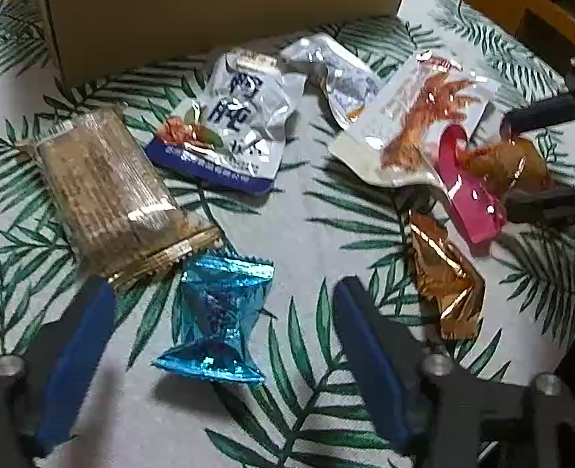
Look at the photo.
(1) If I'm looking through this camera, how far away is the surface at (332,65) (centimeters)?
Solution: 24.0
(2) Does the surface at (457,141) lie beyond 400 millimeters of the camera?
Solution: no
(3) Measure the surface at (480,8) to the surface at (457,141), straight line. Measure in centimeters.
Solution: 138.3
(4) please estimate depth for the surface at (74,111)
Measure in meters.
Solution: 0.204
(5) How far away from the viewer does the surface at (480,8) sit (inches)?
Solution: 47.4
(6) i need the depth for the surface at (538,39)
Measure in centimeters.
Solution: 116.6
